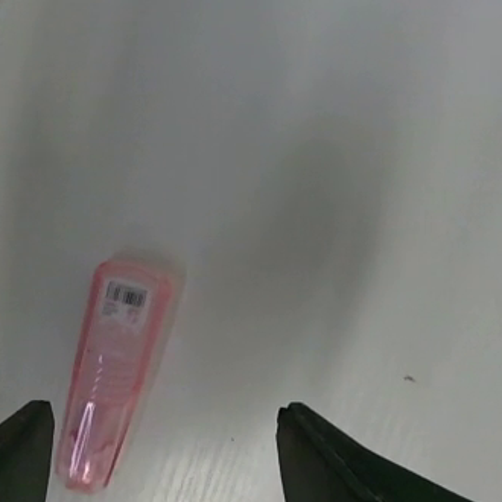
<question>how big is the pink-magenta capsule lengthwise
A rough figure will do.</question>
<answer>3 inches.</answer>
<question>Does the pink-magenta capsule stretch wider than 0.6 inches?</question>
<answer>Yes.</answer>
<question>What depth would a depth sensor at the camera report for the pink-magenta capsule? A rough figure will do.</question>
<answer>8 inches.</answer>
